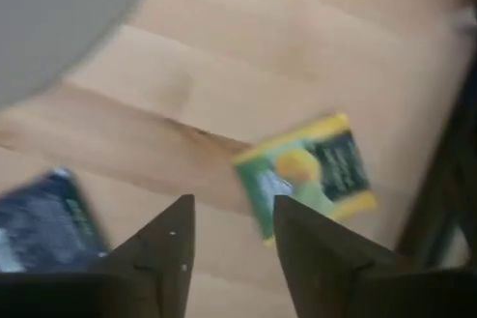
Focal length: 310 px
Q1. To back off from the dark navy sachet located at [32, 221], should the gripper head left or right in the camera's view?
A1. right

Q2. If the arm picks up objects in order from the left of the image to the right, which does it grab first, the dark navy sachet located at [32, 221] or the green-yellow sachet located at [312, 176]?
A2. the dark navy sachet

